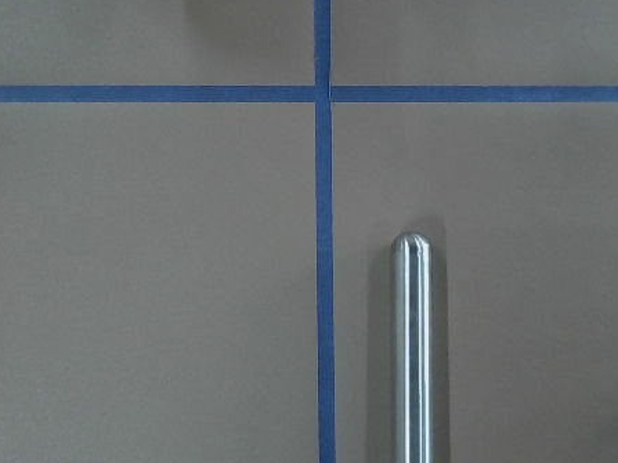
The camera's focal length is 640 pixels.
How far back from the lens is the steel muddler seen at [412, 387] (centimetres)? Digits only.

37.3

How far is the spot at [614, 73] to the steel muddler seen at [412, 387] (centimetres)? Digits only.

22.8

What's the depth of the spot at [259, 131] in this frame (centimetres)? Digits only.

38.6

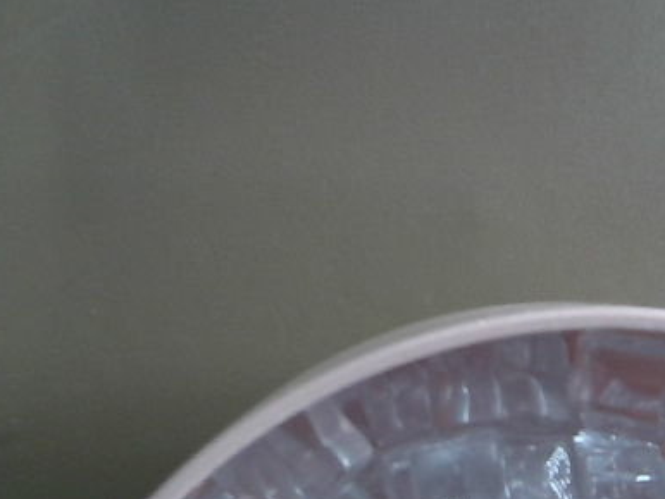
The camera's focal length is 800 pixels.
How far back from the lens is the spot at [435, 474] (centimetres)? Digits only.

17.5

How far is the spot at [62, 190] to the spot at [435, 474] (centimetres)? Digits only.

12.8

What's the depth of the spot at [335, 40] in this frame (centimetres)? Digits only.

22.0

